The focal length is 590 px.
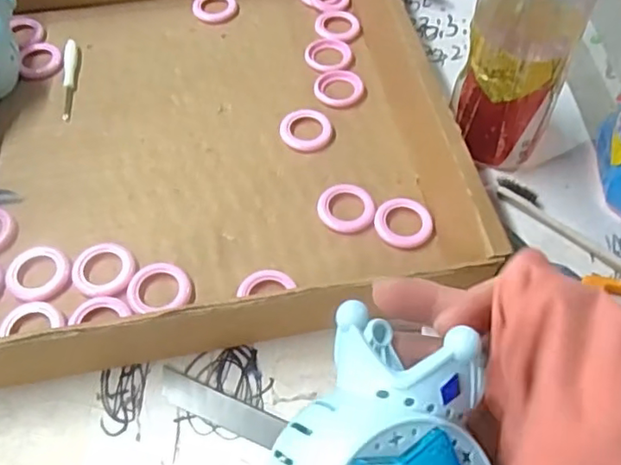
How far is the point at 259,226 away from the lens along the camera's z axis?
0.39 meters

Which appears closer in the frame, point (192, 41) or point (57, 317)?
point (57, 317)

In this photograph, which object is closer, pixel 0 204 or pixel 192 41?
pixel 0 204

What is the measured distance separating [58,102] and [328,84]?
20.6 centimetres

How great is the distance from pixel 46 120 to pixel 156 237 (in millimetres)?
142

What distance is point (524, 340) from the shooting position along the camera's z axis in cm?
18.6

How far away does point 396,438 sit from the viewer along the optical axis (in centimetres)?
18.5

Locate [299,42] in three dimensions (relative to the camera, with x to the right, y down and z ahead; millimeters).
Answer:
(-9, -156, 491)

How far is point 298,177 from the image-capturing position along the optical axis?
1.356ft

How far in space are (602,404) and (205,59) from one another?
1.324 ft

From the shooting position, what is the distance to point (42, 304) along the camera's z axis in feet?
1.16

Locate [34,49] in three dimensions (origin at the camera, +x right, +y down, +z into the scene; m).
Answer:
(-0.224, -0.149, 0.486)

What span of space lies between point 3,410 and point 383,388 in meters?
0.24

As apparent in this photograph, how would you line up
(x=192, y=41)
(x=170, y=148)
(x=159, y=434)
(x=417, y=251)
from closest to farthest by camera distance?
1. (x=159, y=434)
2. (x=417, y=251)
3. (x=170, y=148)
4. (x=192, y=41)

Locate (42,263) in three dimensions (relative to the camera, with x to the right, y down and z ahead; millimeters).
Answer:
(-165, 19, 367)

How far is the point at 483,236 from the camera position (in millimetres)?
327

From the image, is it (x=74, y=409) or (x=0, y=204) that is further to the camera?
(x=0, y=204)

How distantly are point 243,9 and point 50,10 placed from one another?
0.17m

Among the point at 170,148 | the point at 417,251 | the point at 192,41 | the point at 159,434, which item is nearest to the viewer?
the point at 159,434

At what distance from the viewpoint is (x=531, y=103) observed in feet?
1.23

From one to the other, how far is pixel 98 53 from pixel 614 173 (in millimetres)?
400

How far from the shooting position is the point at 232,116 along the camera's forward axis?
0.45 m

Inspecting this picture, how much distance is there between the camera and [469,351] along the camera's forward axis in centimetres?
19.2
